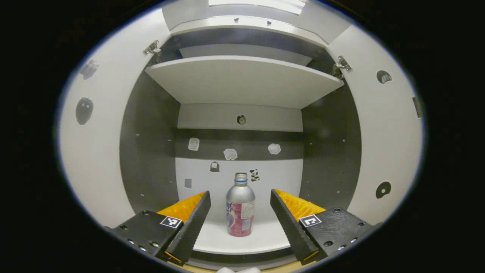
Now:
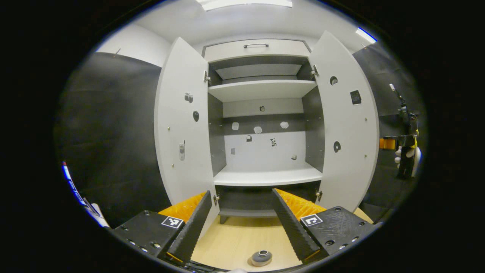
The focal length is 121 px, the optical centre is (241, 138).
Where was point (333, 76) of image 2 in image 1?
[381, 71]
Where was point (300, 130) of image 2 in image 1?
[296, 158]
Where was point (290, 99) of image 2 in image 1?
[286, 109]
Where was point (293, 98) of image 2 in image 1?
[291, 108]
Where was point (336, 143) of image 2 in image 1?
[384, 185]
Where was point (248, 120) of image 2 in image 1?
[217, 136]
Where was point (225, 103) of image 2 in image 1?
[184, 105]
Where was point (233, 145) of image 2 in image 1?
[190, 174]
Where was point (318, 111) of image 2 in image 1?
[339, 127]
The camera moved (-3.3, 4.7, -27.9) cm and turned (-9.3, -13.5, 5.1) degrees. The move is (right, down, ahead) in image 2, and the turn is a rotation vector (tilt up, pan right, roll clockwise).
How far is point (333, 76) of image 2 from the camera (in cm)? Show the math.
In image 1: (381, 71)
Lens distortion: too large to triangulate
Estimated depth ≈ 25.0 cm
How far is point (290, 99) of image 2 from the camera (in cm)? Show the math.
In image 1: (286, 109)
Lens distortion: too large to triangulate
Estimated depth ≈ 64.6 cm
